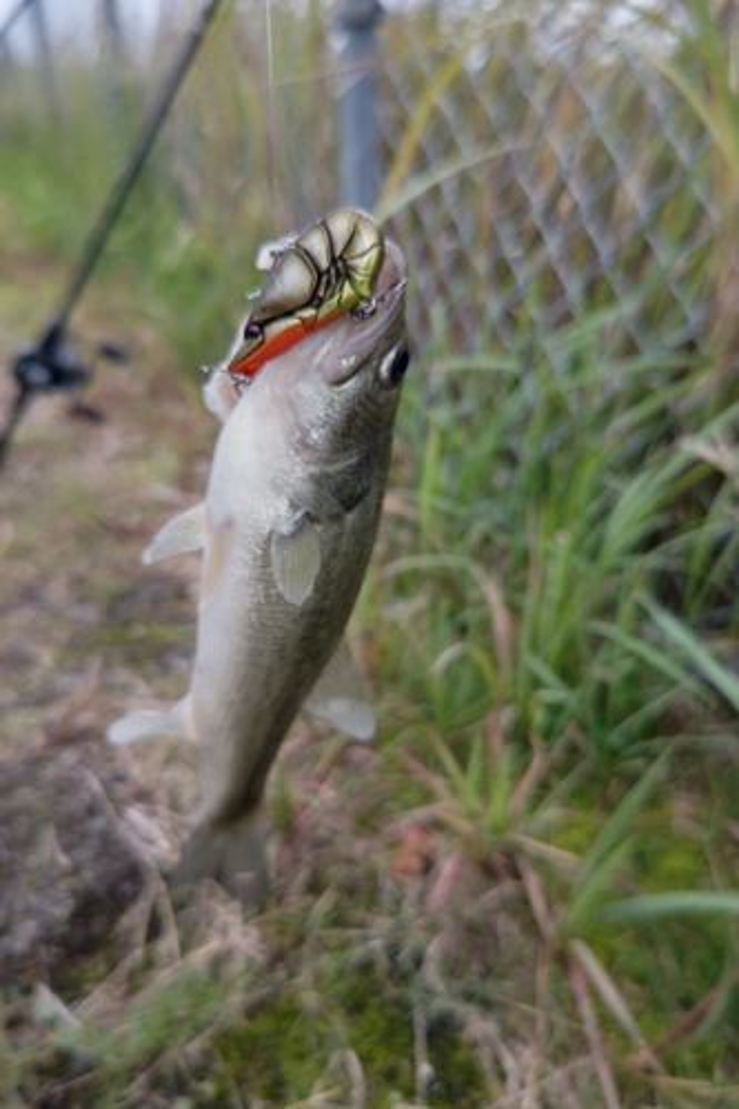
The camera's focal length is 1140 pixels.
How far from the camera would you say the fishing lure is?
Approximately 32.7cm.
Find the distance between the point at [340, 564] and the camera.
Approximately 40.0cm.
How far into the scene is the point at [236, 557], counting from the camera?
Approximately 40.5cm.
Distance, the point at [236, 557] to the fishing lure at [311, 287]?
Approximately 11.5cm.
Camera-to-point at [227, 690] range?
Approximately 44.3cm.
